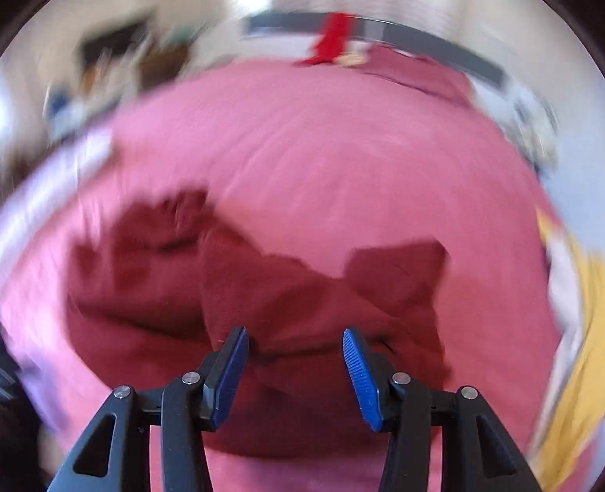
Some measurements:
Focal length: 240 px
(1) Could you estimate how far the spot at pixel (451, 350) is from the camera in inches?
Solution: 5.6
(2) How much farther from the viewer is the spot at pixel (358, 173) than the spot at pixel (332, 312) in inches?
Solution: 5.6
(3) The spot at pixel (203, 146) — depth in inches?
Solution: 11.6
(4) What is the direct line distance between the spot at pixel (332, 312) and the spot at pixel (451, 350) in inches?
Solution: 4.1
